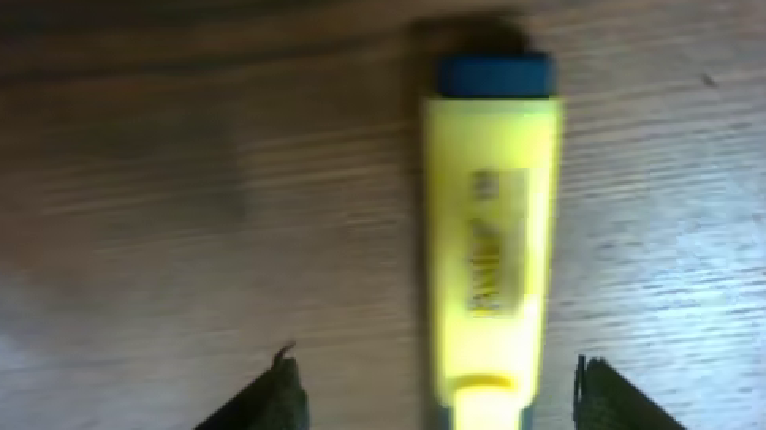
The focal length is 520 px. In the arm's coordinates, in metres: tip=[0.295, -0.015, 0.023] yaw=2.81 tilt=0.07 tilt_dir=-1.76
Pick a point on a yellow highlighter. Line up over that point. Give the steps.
Yellow highlighter: at (486, 263)
Where the gripper would land: (443, 320)
Offset right in the picture ≈ 0.009 m
Offset up in the picture ≈ 0.015 m
Picture right, in the arm's axes = (cos(yaw), sin(yaw)) = (cos(2.81), sin(2.81)) = (-0.946, 0.326)
Picture up, in the arm's axes = (-sin(yaw), cos(yaw)) = (-0.326, -0.946)
Move = offset right × picture right + offset up × picture up = 0.009 × (-0.946, 0.326) + 0.015 × (-0.326, -0.946) = (-0.013, -0.011) m
Goal = tip + move = (0.295, -0.015) + (-0.013, -0.011) = (0.282, -0.026) m
Distance to move = √((-0.013)² + (-0.011)²) = 0.017 m
Lined up to begin with (within 0.02 m)? 0.017 < 0.02, so yes
